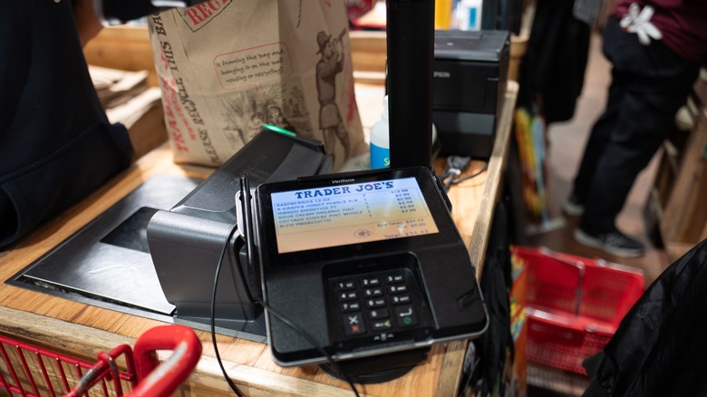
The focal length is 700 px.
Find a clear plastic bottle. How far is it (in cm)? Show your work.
Pixel: (381, 140)
Opposite edges: (379, 168), (385, 95)
Span in the image = √((385 - 379)² + (168 - 95)²) = 73 px
Physical span ≈ 9.7 cm
Distance = focal length · physical span / span in the image = 700 · 9.7 / 73 = 93.0 cm
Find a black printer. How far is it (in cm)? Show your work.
Pixel: (469, 89)
Opposite edges: (463, 155), (473, 31)
Span in the image = √((473 - 463)² + (155 - 31)²) = 124 px
Physical span ≈ 18.3 cm
Distance = focal length · physical span / span in the image = 700 · 18.3 / 124 = 103.3 cm
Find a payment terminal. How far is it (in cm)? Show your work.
Pixel: (361, 266)
Opposite edges: (254, 248), (477, 285)
Span in the image = √((477 - 254)² + (285 - 248)²) = 226 px
Physical span ≈ 23.3 cm
Distance = focal length · physical span / span in the image = 700 · 23.3 / 226 = 72.2 cm
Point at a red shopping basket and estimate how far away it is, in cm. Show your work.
Pixel: (574, 305)
Opposite edges: (536, 362), (603, 260)
Span in the image = √((603 - 536)² + (362 - 260)²) = 122 px
Physical span ≈ 25.5 cm
Distance = focal length · physical span / span in the image = 700 · 25.5 / 122 = 146.3 cm
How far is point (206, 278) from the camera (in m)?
0.765
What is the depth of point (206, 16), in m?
0.874
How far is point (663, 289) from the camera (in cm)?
87.6
